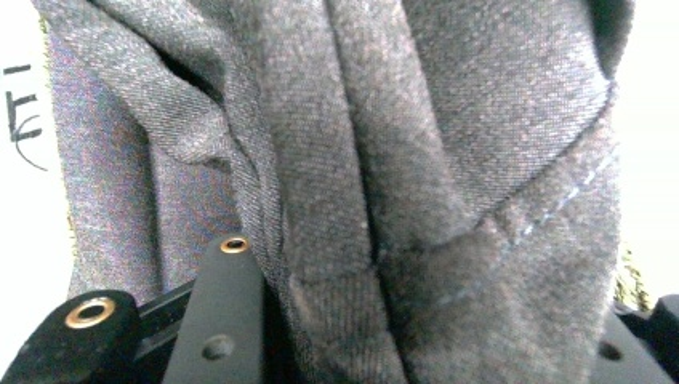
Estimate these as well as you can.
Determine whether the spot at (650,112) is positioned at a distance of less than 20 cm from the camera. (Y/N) N.
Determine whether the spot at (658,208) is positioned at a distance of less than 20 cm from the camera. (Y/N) N.
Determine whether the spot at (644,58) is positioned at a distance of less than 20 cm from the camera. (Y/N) N.
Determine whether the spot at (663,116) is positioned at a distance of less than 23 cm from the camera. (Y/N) N.
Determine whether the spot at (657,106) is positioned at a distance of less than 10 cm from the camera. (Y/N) N.
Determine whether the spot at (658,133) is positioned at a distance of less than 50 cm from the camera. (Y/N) Y.
